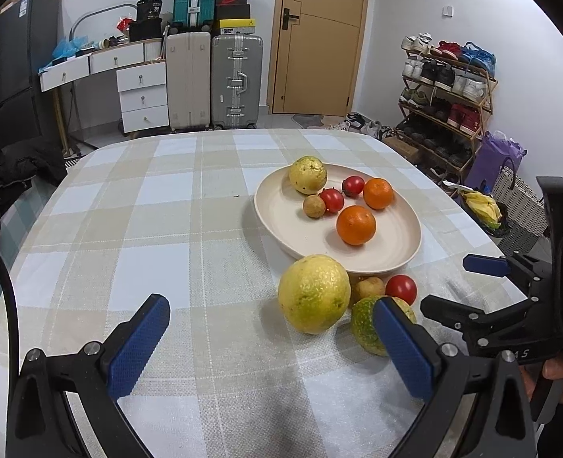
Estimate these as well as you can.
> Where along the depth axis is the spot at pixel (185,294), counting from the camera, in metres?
About 0.192 m from the camera.
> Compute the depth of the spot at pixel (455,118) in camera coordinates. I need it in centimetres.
Roughly 110.7 cm from the viewpoint.
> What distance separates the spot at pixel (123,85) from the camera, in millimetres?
Maybe 1144 mm.
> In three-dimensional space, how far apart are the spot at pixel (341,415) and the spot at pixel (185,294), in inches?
It's about 6.2 in.
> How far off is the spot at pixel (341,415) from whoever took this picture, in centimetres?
It's roughly 12.9 cm from the lens.
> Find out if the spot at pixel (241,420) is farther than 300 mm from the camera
no
